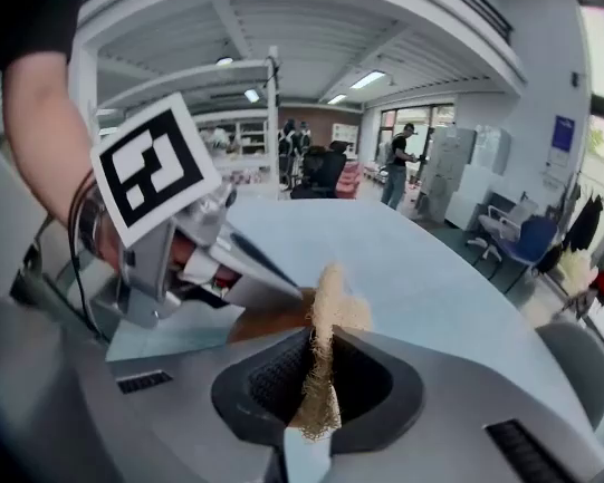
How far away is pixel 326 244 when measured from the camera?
0.355 meters

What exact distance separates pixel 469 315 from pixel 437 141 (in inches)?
143.91

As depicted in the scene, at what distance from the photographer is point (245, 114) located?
112.0cm

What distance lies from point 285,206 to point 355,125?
596.5cm

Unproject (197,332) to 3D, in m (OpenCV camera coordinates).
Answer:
(-0.138, 0.117, 0.187)

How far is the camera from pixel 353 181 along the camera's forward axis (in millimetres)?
2919

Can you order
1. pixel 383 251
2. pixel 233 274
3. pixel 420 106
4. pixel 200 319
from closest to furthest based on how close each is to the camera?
pixel 233 274
pixel 200 319
pixel 383 251
pixel 420 106

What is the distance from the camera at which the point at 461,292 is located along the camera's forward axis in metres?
0.218

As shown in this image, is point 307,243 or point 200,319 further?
point 307,243

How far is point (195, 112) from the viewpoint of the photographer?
386.2cm

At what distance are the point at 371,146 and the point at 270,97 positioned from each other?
192.38 inches

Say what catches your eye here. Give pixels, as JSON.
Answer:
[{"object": "bowl", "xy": [267, 321]}]

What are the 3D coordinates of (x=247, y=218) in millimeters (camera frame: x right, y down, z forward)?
(-154, -65, 465)

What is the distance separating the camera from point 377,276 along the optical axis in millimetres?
271

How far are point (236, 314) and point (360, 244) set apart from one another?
0.274 meters

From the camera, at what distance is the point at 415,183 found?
3557mm

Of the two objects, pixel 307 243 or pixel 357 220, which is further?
pixel 357 220

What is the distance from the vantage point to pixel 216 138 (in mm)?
2524
